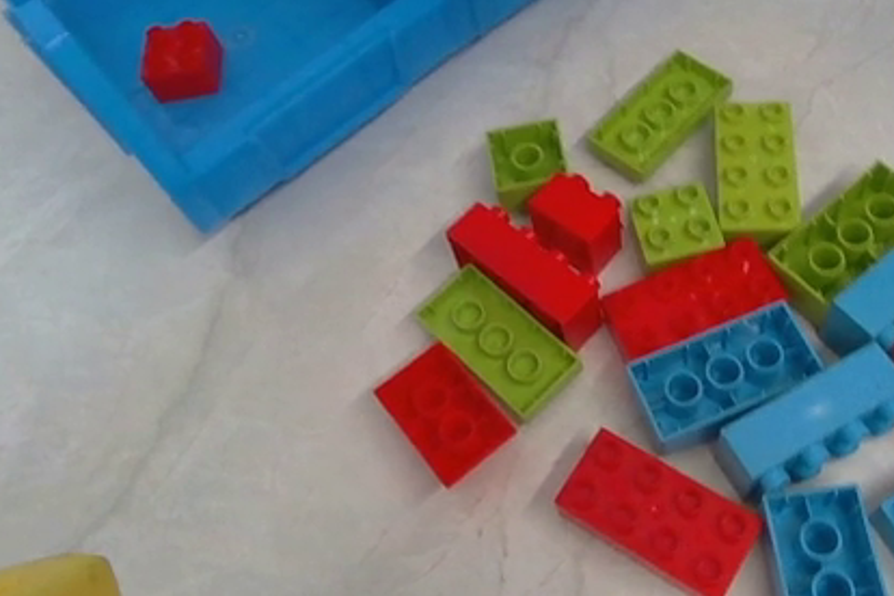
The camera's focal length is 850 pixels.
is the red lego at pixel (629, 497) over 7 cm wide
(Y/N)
N
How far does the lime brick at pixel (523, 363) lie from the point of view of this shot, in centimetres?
32.6
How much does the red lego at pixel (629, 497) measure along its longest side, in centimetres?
6.2
